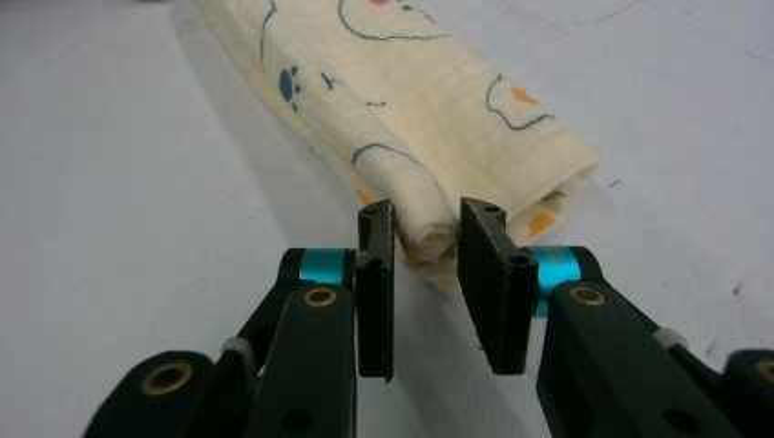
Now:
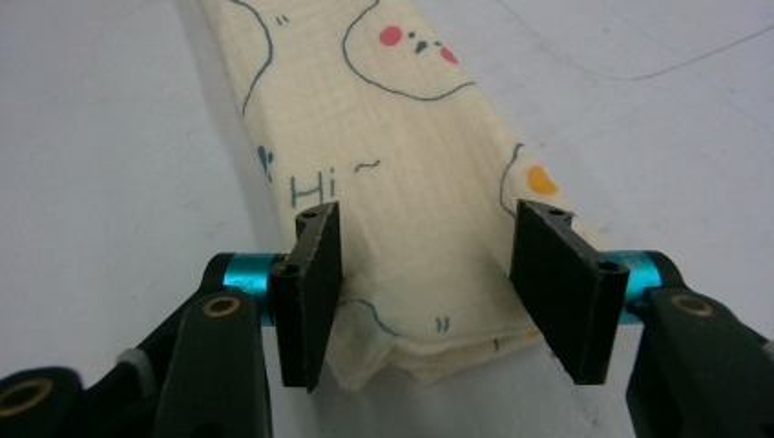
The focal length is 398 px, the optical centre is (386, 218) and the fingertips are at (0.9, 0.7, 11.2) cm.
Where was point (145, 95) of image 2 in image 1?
[175, 119]
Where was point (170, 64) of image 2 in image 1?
[191, 90]
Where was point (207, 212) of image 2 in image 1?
[247, 200]
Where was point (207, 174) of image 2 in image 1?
[240, 171]
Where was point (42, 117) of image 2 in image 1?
[94, 154]
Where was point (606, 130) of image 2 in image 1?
[579, 68]
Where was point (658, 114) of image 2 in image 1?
[622, 45]
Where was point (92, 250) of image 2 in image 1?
[157, 248]
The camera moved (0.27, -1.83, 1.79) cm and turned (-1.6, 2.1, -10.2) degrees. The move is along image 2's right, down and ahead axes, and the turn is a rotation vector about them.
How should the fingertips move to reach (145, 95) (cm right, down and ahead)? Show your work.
Match in image 1: (175, 119)
Lens distortion: small
Corrected for the turn = (175, 119) rotated by (1.6, -2.1, 10.2) degrees = (177, 67)
Disparity in x = 177 - 145 = 32 px
Pixels from centre = 177 - 386 = -209 px
Depth = (focal length * move right - pixels from centre * move ahead) / disparity = (398 * 0.27 - (-209) * 1.79) / 32 = (107.46 - (-374.11)) / 32 = 481.57 / 32 = 15.0 cm
Right of the camera = (x - centre x) * depth / focal length = (145 - 386) * 15.0 / 398 = -9.1 cm
Down from the camera = (y - centre y) * depth / focal length = (95 - 218) * 15.0 / 398 = -4.6 cm
Offset = (right, down, depth) - fingertips = (-9.1, -4.6, 15.0) - (0.9, 0.7, 11.2) = (-10.0, -5.3, 3.8) cm
Between the fingers? no
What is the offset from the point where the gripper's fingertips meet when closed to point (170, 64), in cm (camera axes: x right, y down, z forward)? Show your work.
Match in image 1: (191, 90)
Lens distortion: small
Corrected for the turn = (191, 90) rotated by (1.6, -2.1, 10.2) degrees = (198, 40)
Disparity in x = 198 - 170 = 28 px
Pixels from centre = 198 - 386 = -188 px
Depth = (focal length * move right - pixels from centre * move ahead) / disparity = (398 * 0.27 - (-188) * 1.79) / 28 = (107.46 - (-336.52)) / 28 = 443.98 / 28 = 15.9 cm
Right of the camera = (x - centre x) * depth / focal length = (170 - 386) * 15.9 / 398 = -8.6 cm
Down from the camera = (y - centre y) * depth / focal length = (64 - 218) * 15.9 / 398 = -6.2 cm
Offset = (right, down, depth) - fingertips = (-8.6, -6.2, 15.9) - (0.9, 0.7, 11.2) = (-9.5, -6.9, 4.7) cm
Between the fingers? no
